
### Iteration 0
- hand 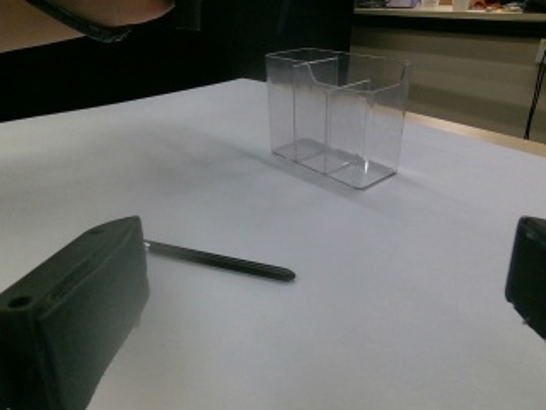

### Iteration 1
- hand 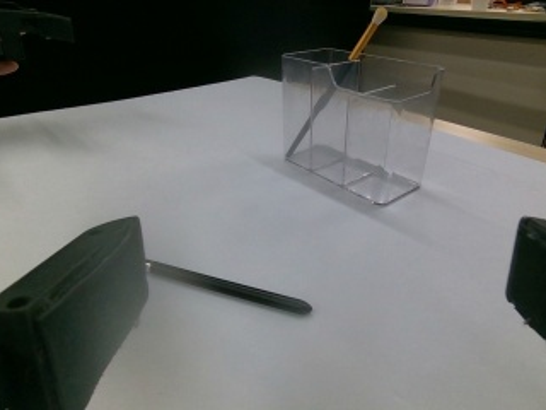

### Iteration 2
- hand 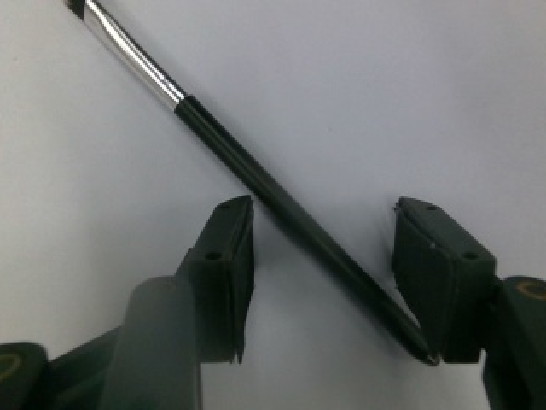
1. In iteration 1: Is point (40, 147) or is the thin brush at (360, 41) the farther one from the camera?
point (40, 147)
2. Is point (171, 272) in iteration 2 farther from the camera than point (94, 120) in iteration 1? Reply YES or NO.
NO
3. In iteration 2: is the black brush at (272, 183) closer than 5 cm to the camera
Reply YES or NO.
NO
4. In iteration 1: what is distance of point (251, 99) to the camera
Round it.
around 57 cm
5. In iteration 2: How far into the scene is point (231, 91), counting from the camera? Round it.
around 11 cm
